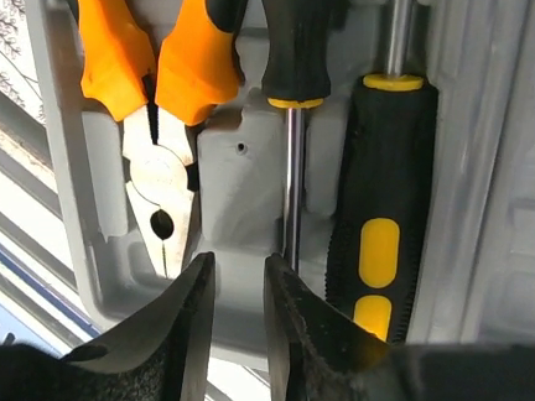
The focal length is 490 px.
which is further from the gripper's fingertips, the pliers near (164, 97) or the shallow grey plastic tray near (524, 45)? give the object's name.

The shallow grey plastic tray.

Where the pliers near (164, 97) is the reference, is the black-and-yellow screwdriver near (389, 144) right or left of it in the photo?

Right.

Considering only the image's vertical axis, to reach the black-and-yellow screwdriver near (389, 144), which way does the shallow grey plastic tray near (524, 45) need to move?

Down.

